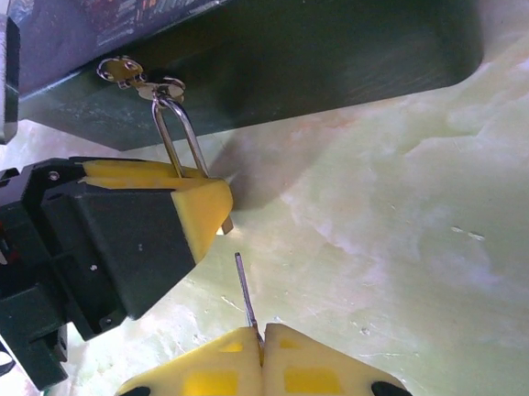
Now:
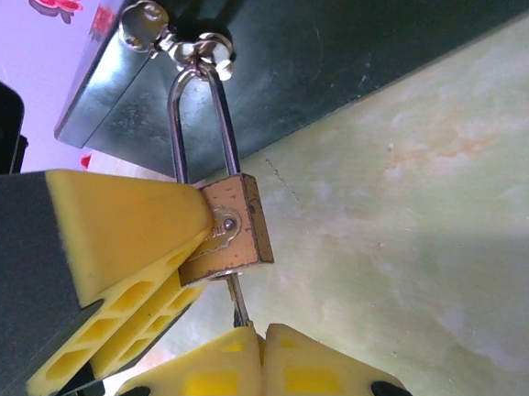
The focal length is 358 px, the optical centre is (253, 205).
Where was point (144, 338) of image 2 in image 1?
hidden
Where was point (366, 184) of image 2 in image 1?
[277, 141]
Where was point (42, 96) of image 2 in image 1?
out of view
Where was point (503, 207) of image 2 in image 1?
[358, 163]
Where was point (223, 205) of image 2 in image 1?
moved
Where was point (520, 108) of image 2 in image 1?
[373, 103]
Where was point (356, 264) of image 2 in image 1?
[268, 197]
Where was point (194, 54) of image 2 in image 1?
moved
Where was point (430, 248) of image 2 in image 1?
[316, 186]
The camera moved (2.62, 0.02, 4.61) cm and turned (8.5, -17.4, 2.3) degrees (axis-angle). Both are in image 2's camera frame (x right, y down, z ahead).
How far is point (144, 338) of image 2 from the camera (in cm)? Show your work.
Same point in image 1: hidden, so can't triangulate
Depth by eye ≈ 12.0 cm
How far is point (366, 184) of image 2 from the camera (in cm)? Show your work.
Same point in image 1: (277, 141)
Lens distortion: small
With the camera's turn undone = (277, 141) rotated by (-8.5, 17.4, -2.3) degrees = (389, 189)
Parallax in x = 389 − 366 = 23 px
Pixels from centre = 389 − 253 = 136 px
Depth = (focal length × move right − pixels from centre × move ahead) ÷ parallax = (358 × 2.62 − 136 × 4.61) ÷ 23 = (937.96 − 626.96) ÷ 23 = 311 ÷ 23 = 13.5 cm
